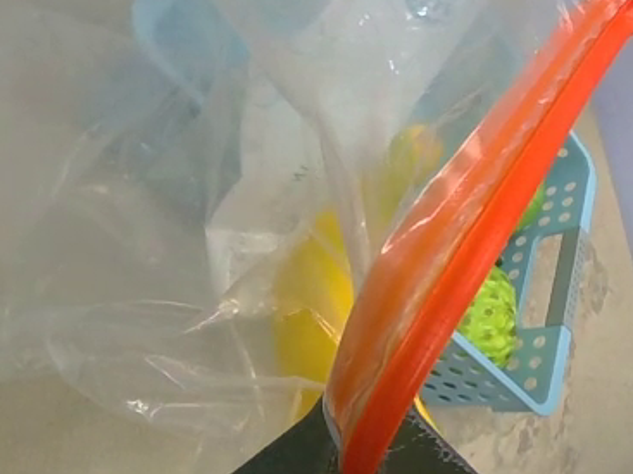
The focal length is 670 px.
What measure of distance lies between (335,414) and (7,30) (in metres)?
0.27

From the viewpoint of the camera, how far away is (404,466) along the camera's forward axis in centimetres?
8.8

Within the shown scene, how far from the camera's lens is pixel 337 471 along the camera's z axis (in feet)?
0.28

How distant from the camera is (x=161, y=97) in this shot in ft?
1.11

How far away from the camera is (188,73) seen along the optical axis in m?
0.35

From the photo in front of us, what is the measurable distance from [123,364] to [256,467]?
225mm

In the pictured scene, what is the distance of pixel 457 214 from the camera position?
0.301 feet

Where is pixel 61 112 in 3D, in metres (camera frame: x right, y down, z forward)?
(-0.110, -0.054, 0.311)

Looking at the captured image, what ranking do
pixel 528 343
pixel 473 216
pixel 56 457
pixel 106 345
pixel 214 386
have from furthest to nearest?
1. pixel 528 343
2. pixel 214 386
3. pixel 106 345
4. pixel 56 457
5. pixel 473 216

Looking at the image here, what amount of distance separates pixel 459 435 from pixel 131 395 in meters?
0.23

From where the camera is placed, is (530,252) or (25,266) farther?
(530,252)

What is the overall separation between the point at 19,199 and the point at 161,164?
0.211 feet

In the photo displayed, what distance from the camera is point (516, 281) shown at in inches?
17.17

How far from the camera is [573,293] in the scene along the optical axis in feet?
1.33

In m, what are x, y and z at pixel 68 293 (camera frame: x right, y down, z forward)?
(-0.103, 0.024, 0.295)

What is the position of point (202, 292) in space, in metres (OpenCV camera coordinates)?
(-0.052, 0.026, 0.325)

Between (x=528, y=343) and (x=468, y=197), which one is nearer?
(x=468, y=197)

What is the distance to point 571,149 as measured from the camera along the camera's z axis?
0.46 metres

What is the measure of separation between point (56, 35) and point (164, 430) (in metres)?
0.18

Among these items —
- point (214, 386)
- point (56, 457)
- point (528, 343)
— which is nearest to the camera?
point (56, 457)

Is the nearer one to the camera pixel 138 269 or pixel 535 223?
pixel 138 269

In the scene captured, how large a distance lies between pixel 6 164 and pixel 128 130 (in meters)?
0.06

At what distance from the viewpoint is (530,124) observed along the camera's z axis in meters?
0.10
